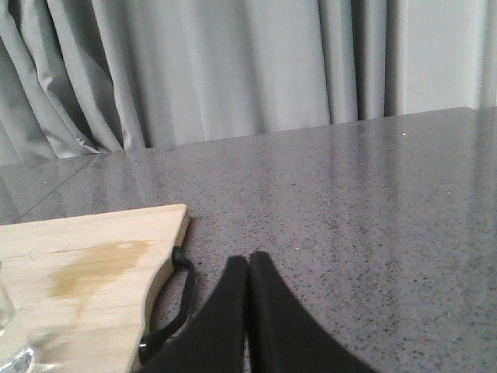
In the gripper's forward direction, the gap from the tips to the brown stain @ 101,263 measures 16.3 cm.
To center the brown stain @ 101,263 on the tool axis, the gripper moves 11.7 cm to the left and 9.9 cm down.
